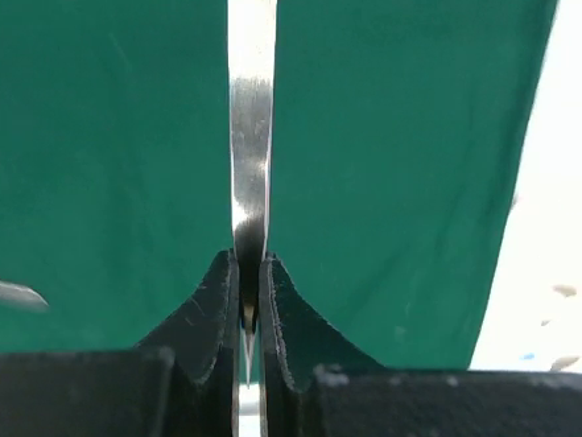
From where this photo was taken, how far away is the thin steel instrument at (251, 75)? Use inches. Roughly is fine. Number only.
4
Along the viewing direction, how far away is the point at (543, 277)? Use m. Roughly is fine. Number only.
0.30
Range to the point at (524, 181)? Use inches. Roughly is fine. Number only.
10
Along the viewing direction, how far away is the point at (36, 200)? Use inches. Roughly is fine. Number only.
10
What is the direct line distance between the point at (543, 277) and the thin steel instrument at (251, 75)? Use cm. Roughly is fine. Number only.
25
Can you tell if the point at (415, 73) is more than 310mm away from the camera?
Nope
